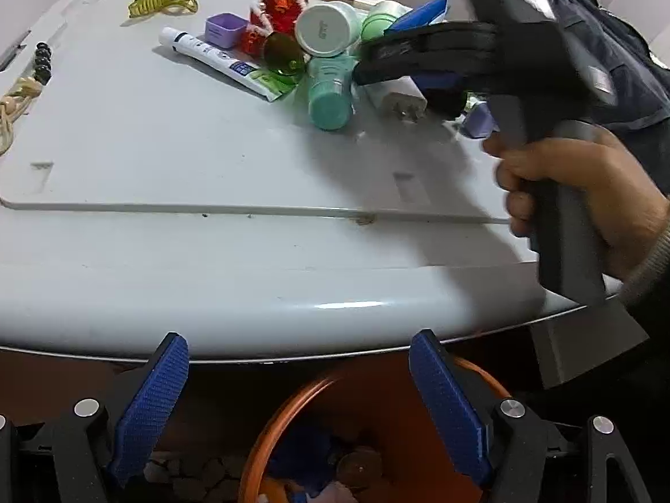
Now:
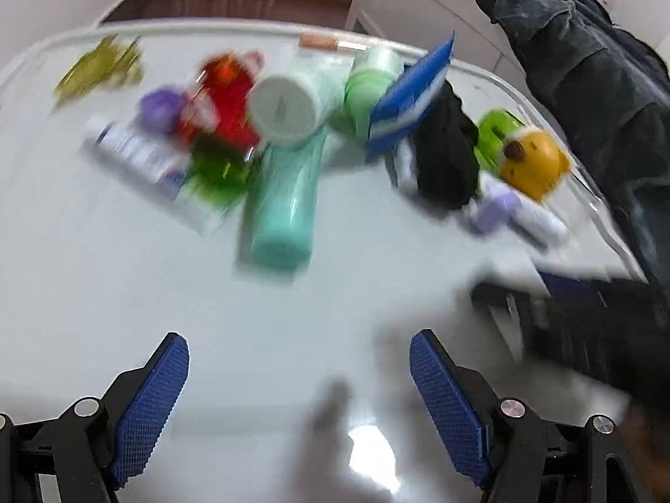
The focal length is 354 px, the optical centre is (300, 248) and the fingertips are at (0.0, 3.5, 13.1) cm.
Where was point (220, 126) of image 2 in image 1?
[279, 36]
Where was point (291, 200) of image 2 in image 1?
[335, 85]
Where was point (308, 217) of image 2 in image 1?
[348, 98]
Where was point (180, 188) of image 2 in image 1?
[247, 73]
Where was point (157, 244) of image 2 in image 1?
[231, 107]
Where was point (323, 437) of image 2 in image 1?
[364, 231]
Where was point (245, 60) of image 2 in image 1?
out of view
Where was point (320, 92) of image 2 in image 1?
[351, 21]
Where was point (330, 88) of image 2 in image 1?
[355, 21]
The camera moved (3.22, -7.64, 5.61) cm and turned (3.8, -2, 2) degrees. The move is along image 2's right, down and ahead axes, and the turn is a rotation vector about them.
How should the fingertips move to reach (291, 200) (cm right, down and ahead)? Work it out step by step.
Match in image 1: (335, 85)
Lens distortion: too large to triangulate
Depth by eye ≈ 17.0 cm
Right of the camera = (x − centre x) × depth / focal length = (291 − 300) × 17.0 / 354 = -0.4 cm
Down from the camera = (y − centre y) × depth / focal length = (200 − 248) × 17.0 / 354 = -2.3 cm
Offset = (right, down, depth) − fingertips = (-0.4, -2.3, 17.0) − (0.0, 3.5, 13.1) = (-0.4, -5.8, 3.9) cm
Would closing now pinch that exact spot? no
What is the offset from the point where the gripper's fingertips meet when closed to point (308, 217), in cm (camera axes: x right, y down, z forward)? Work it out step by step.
Match in image 1: (348, 98)
Lens distortion: too large to triangulate
Depth by eye ≈ 16.8 cm
Right of the camera = (x − centre x) × depth / focal length = (308 − 300) × 16.8 / 354 = 0.4 cm
Down from the camera = (y − centre y) × depth / focal length = (217 − 248) × 16.8 / 354 = -1.5 cm
Offset = (right, down, depth) − fingertips = (0.4, -1.5, 16.8) − (0.0, 3.5, 13.1) = (0.4, -5.0, 3.7) cm
Would closing now pinch that exact spot? no
